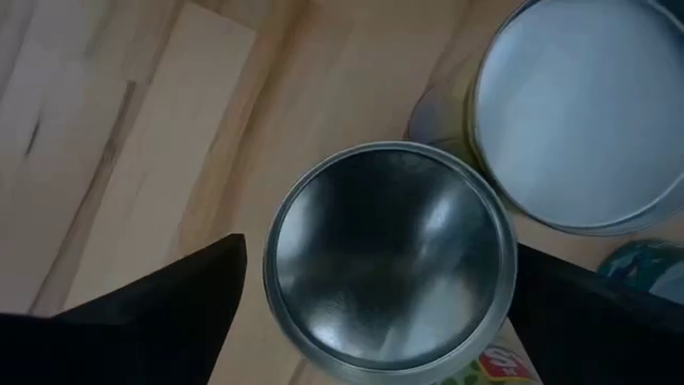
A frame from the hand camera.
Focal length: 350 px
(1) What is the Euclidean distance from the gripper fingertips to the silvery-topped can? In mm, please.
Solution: About 23 mm
